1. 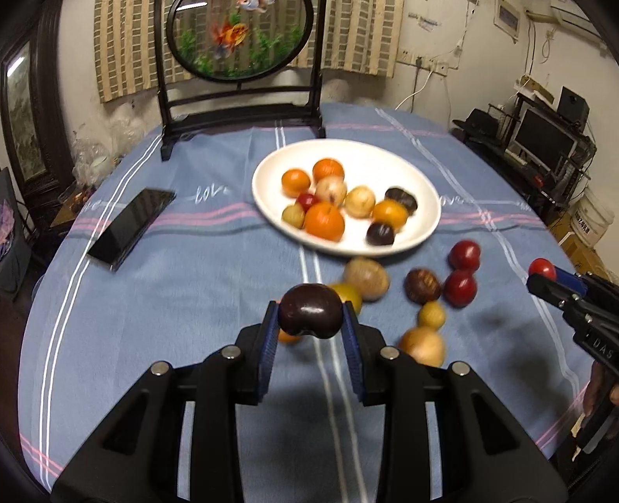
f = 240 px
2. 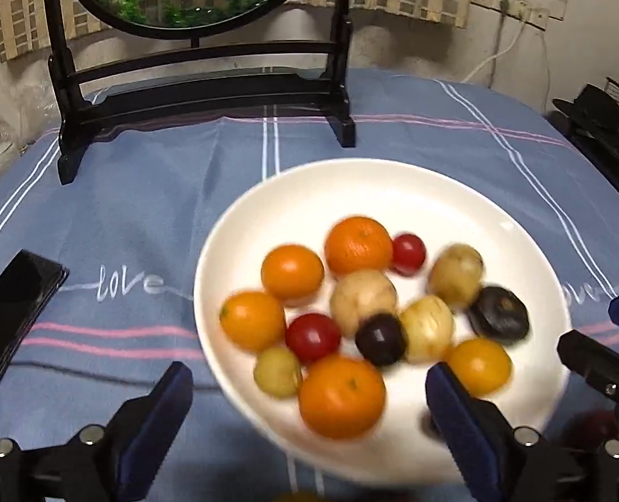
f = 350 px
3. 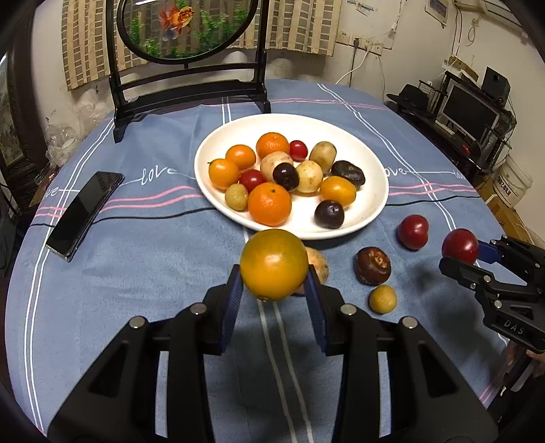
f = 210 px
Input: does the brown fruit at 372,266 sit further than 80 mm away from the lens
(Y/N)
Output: Y
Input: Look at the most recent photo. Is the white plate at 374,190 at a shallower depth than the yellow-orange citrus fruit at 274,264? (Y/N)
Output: N
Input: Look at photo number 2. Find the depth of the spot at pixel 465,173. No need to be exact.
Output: about 346 mm
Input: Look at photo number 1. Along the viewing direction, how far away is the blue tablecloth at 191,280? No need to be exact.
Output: about 223 mm
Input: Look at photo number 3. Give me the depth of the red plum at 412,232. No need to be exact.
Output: about 199 mm
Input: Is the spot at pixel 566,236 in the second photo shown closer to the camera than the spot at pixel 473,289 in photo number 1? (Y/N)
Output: N
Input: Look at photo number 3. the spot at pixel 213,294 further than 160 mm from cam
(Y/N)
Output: N
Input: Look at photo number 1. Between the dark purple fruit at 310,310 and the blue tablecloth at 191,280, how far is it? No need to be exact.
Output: about 166 mm
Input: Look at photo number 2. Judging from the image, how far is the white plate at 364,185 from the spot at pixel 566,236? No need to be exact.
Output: about 221 mm
